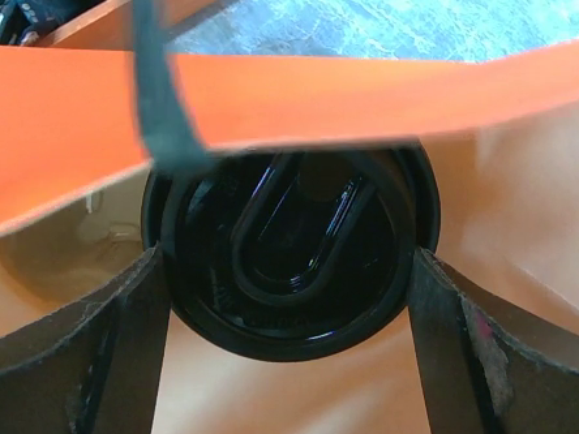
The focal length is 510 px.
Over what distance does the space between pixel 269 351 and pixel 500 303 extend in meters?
0.075

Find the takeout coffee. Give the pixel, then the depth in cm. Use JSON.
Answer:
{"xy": [287, 223], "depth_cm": 14.7}

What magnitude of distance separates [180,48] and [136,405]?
0.854ft

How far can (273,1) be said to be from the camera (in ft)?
1.091

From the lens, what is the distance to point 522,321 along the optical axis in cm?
9.2

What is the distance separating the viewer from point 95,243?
25.5 centimetres

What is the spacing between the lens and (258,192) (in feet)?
0.473

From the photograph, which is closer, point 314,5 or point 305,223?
point 305,223

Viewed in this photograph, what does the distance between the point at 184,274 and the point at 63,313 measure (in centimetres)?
5.1

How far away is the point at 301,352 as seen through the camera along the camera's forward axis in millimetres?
155

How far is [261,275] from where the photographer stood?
0.152 meters

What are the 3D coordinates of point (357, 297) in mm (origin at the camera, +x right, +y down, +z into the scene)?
(21, 24, 154)

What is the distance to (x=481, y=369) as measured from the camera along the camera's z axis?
0.300 feet

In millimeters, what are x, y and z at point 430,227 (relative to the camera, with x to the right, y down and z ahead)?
(43, 3, 155)

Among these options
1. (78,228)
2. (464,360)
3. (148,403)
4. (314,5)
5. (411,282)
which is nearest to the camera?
(464,360)

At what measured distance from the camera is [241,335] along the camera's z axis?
0.153 meters

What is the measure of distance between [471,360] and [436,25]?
0.970ft

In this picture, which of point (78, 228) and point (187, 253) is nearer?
point (187, 253)
